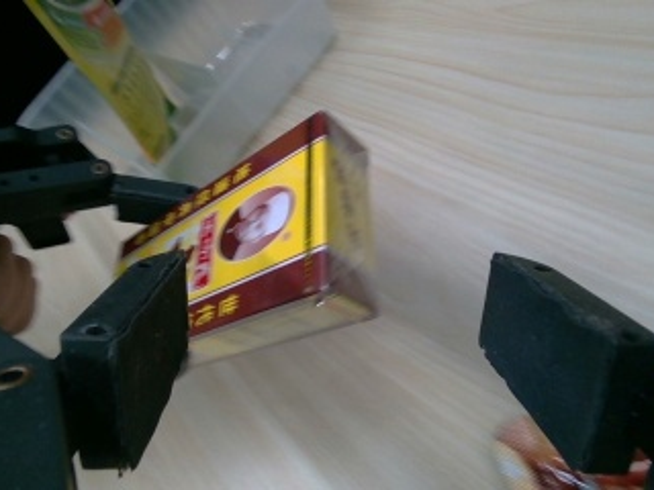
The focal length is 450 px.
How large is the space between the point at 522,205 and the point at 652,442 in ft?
0.531

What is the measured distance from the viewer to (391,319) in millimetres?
217

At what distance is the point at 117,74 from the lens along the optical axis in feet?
0.888

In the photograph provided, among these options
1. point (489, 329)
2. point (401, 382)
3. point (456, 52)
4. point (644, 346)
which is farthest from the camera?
point (456, 52)

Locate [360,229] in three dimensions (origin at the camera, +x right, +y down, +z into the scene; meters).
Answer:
(0.009, -0.004, 0.128)

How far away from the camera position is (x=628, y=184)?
199mm

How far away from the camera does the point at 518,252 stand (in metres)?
0.206

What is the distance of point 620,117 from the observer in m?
0.216

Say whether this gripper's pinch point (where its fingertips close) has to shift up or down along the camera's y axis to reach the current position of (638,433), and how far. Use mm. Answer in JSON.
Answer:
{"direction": "down", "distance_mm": 22}

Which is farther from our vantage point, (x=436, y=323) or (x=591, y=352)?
(x=436, y=323)

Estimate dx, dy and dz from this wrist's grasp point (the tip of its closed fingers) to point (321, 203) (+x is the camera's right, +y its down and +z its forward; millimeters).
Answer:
(-1, -17, 3)

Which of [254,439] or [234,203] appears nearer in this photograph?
[234,203]

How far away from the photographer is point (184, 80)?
0.366m

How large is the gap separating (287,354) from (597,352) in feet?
0.590

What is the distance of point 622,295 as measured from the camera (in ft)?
0.589

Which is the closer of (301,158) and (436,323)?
(301,158)

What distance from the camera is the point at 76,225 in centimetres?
40.3

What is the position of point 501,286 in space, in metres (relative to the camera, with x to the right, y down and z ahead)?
(0.035, 0.009, 0.094)

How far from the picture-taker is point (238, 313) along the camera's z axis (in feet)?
0.394

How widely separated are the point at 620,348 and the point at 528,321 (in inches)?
0.80

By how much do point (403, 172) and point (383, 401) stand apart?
12.6 centimetres

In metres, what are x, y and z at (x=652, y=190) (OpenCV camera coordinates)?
(0.134, -0.022, 0.194)

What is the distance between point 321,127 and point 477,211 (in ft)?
0.404

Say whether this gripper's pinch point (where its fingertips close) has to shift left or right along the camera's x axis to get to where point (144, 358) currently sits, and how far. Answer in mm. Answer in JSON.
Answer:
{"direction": "left", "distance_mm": 29}

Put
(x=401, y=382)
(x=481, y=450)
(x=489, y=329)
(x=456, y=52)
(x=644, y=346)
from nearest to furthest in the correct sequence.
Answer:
(x=644, y=346) < (x=489, y=329) < (x=481, y=450) < (x=401, y=382) < (x=456, y=52)

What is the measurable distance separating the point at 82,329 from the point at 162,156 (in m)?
0.267

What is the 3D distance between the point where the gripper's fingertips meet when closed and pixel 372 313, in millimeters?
20
